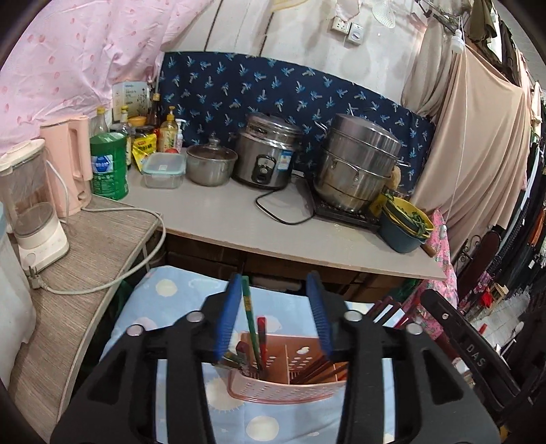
(1) Are the camera and pixel column 344, row 71 separated by more than 40 centimeters?
A. Yes
B. No
Solution: A. Yes
(2) Between pixel column 229, row 269 and pixel column 213, row 302, what's the distance?
A. 141.1 centimeters
B. 65.2 centimeters
Solution: B. 65.2 centimeters
(3) What's the depth to pixel column 163, row 282?
A. 66.0 centimeters
B. 39.1 centimeters
C. 23.1 centimeters
Solution: B. 39.1 centimeters
